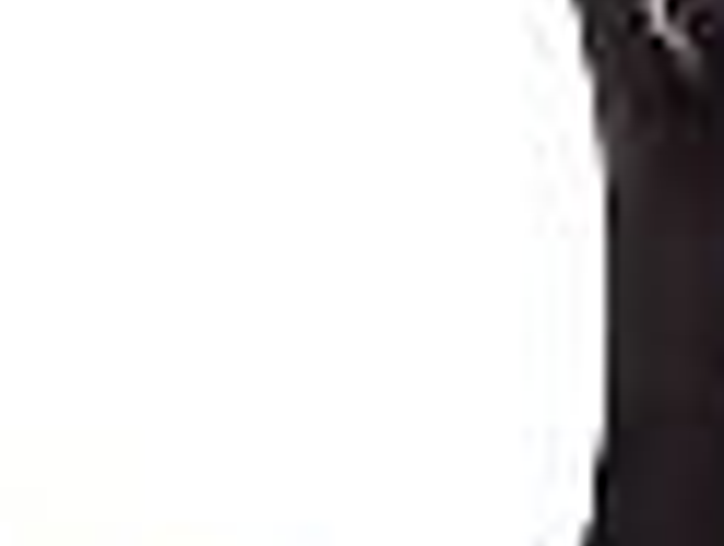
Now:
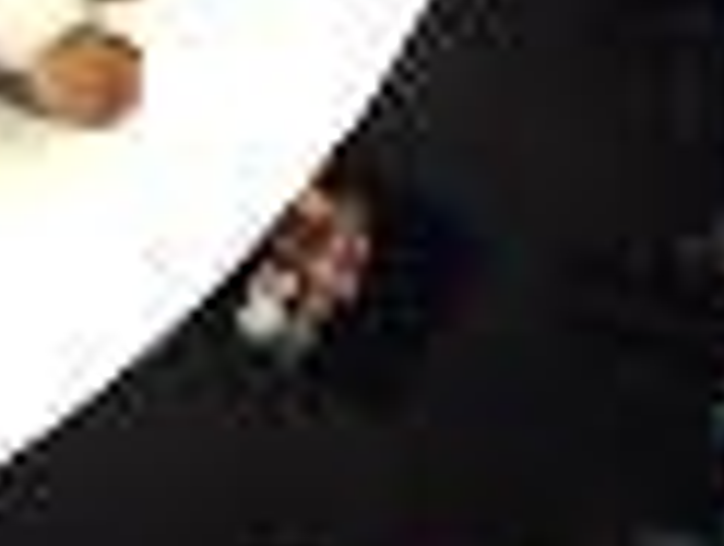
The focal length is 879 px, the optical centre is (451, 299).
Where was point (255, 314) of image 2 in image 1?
out of view
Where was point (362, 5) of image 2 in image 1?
[542, 486]
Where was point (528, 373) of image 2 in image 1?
out of view
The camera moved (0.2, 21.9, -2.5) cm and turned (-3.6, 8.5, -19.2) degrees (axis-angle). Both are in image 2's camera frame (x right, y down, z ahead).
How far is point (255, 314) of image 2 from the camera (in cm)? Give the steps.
Match in image 1: out of view, so can't triangulate
Estimated depth ≈ 123.7 cm
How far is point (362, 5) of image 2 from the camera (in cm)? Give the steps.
Match in image 1: (542, 486)
Lens distortion: too large to triangulate
Estimated depth ≈ 45.1 cm
